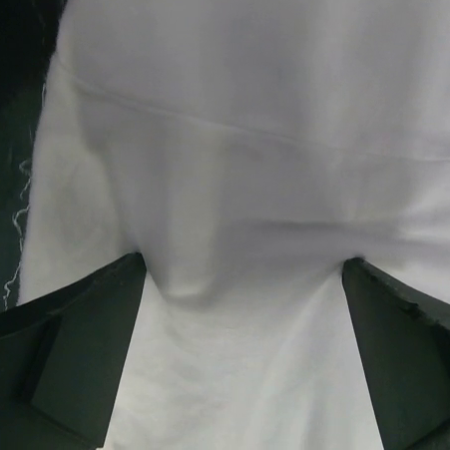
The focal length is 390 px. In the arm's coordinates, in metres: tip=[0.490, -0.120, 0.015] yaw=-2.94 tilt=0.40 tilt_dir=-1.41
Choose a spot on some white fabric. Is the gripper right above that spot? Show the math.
White fabric: at (251, 128)
Going straight down, the gripper lands at: (242, 264)
Error right in the image: about 0.002 m
Error up in the image: about 0.053 m
Image right, in the arm's axes = (cos(yaw), sin(yaw)) = (cos(-2.94), sin(-2.94)) = (-0.980, -0.200)
Image up, in the arm's axes = (-sin(yaw), cos(yaw)) = (0.200, -0.980)
Move = error right * image right + error up * image up = 0.002 * (-0.980, -0.200) + 0.053 * (0.200, -0.980) = (0.009, -0.052) m
Goal = tip + move = (0.490, -0.120) + (0.009, -0.052) = (0.499, -0.172) m
Distance to move = sqrt(0.009^2 + (-0.052)^2) = 0.053 m
Lined up (within 0.02 m)? 0.053 >= 0.02, so no
